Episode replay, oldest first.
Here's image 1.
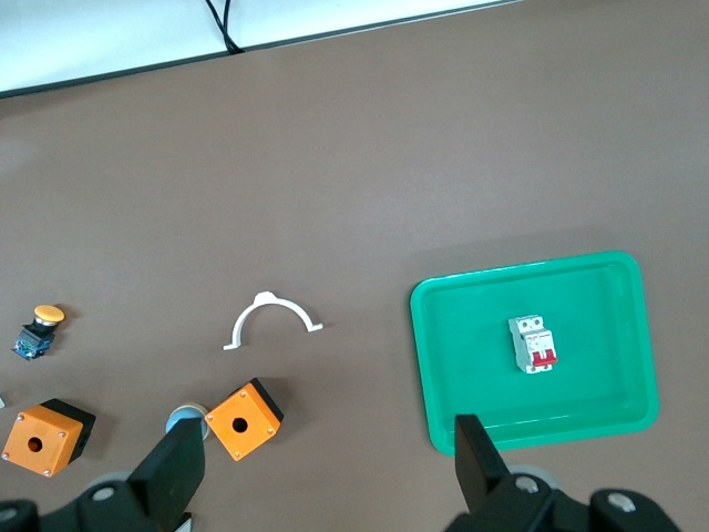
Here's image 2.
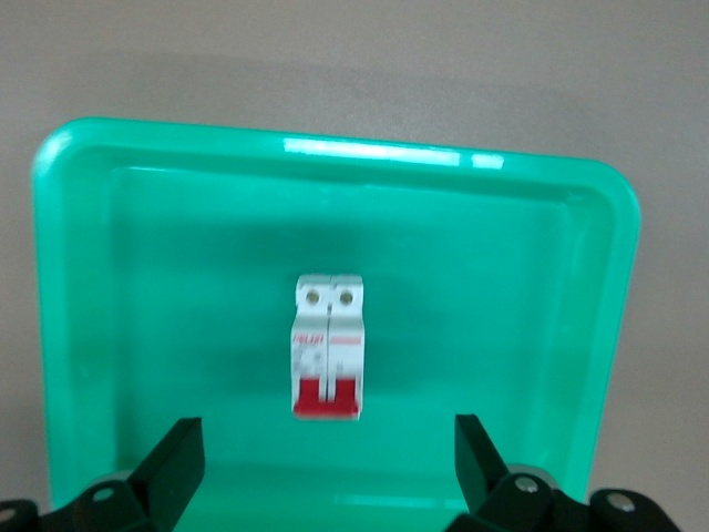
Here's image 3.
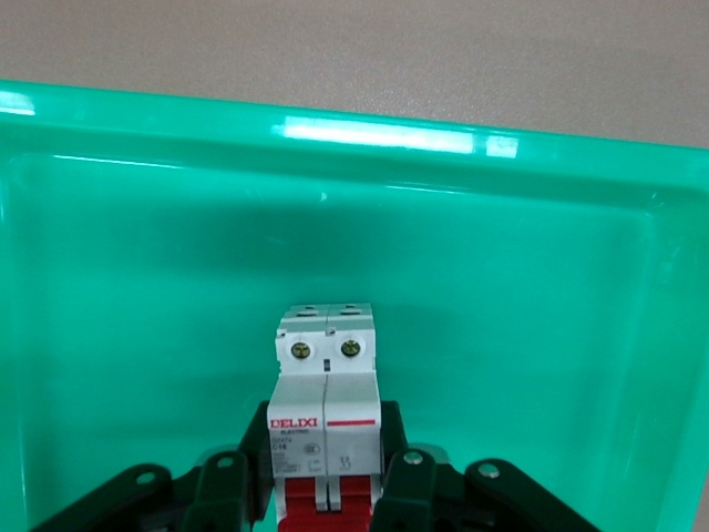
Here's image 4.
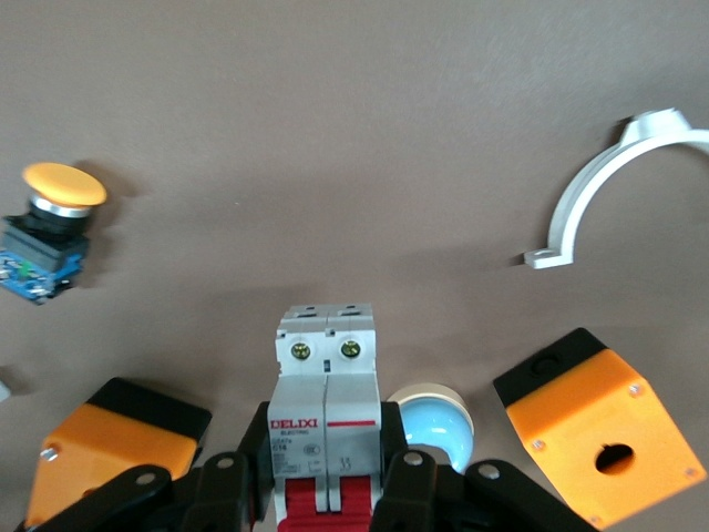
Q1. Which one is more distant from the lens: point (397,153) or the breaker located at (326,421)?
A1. point (397,153)

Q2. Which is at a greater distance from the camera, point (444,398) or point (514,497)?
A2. point (444,398)

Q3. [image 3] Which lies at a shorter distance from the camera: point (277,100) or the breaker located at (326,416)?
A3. the breaker located at (326,416)

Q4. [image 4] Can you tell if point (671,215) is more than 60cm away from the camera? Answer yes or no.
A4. no

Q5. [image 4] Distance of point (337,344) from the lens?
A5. 15.5cm

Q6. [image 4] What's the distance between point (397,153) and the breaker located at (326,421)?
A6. 16.7cm

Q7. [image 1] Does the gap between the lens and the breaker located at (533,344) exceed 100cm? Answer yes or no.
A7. no

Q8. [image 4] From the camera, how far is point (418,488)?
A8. 10.2cm

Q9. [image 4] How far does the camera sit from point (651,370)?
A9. 28.6cm

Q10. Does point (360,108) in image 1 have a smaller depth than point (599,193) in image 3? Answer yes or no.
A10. no

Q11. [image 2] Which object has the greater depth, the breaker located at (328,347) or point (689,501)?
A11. point (689,501)

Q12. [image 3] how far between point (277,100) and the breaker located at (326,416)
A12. 12.6cm

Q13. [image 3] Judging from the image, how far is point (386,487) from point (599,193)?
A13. 14.1cm

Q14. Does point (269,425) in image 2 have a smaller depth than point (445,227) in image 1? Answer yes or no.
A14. yes

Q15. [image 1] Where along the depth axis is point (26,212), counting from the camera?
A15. 66.6cm

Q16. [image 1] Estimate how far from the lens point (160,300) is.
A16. 66.1cm

